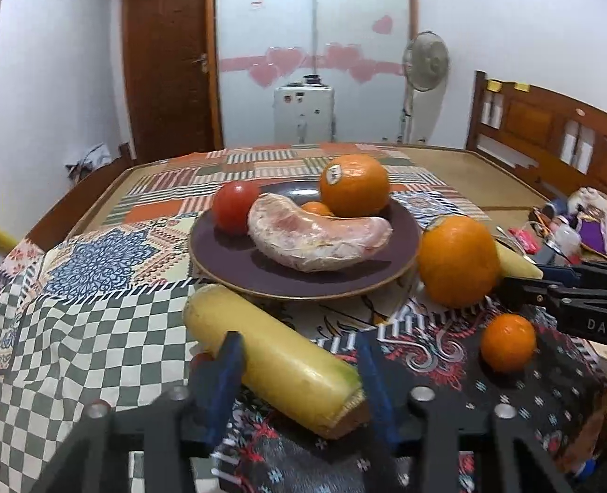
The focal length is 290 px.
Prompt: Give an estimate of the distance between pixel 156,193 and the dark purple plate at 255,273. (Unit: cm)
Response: Roughly 83.5 cm.

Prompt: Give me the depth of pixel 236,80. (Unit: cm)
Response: Roughly 178.5 cm.

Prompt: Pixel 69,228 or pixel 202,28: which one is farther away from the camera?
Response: Pixel 202,28.

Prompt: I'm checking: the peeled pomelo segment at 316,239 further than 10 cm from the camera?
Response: Yes.

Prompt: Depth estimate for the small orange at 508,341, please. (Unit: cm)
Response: Roughly 12.6 cm.

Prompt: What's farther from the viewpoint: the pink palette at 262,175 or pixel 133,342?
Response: Not in frame.

